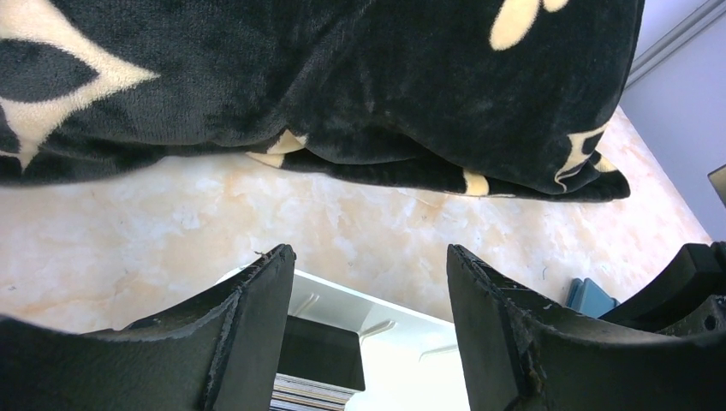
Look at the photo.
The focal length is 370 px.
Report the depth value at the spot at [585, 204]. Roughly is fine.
Looks like 0.51 m.

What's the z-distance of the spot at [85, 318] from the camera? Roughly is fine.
It's about 0.23 m away.

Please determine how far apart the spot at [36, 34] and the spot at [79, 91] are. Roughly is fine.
I'd say 0.03 m.

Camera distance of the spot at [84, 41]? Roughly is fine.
Around 0.18 m.

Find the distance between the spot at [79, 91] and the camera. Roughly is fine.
The camera is 0.19 m from the spot at [79, 91].

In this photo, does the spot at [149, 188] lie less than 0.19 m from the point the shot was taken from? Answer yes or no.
no

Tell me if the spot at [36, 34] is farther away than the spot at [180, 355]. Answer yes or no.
yes

